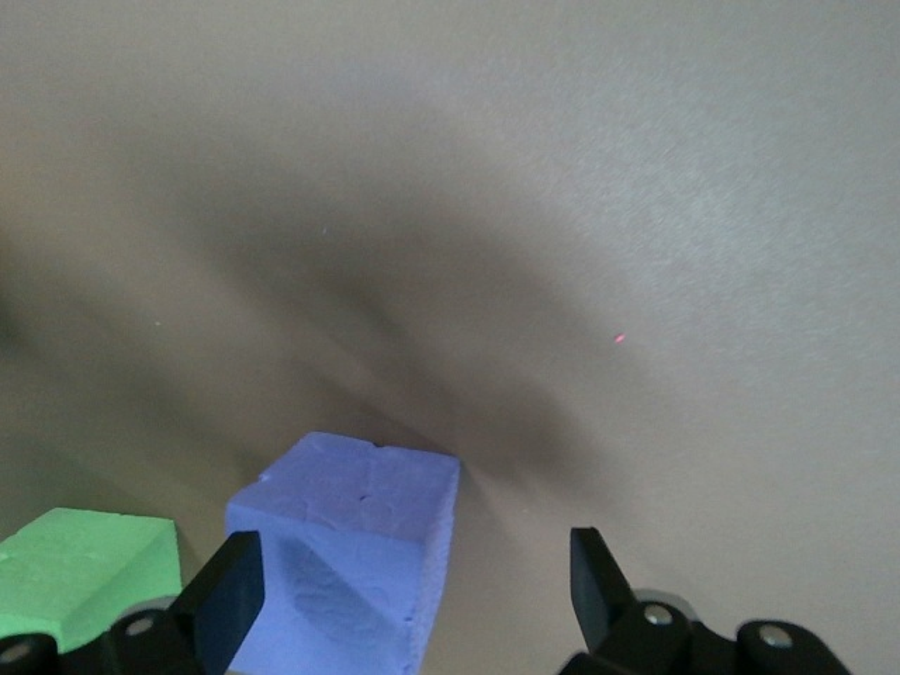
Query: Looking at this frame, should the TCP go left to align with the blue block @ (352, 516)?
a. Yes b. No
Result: a. Yes
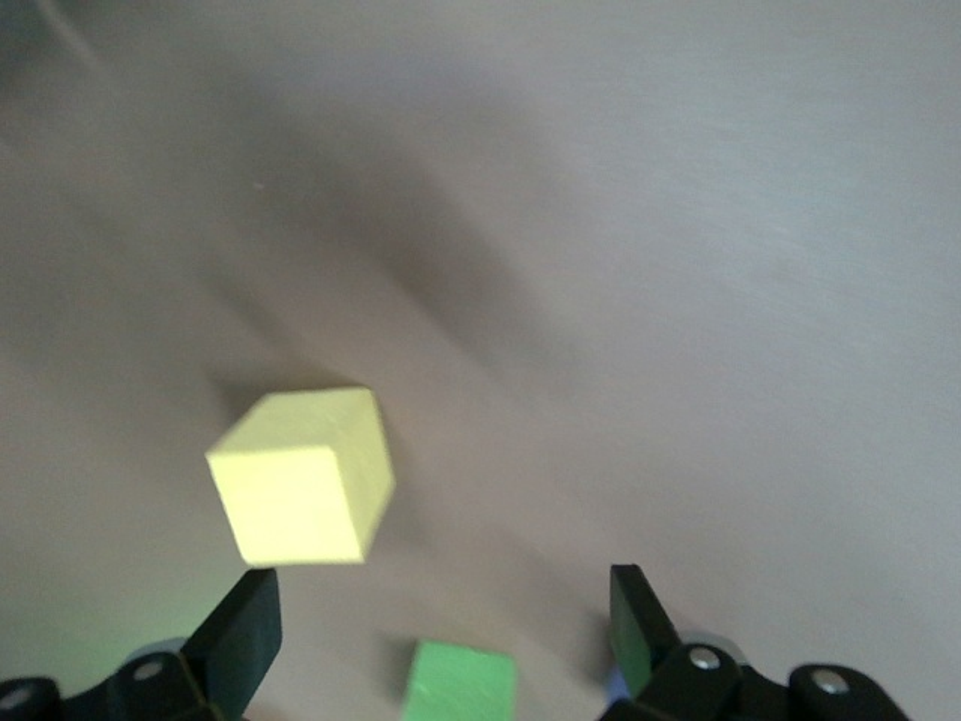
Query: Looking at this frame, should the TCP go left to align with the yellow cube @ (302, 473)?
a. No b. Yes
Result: b. Yes
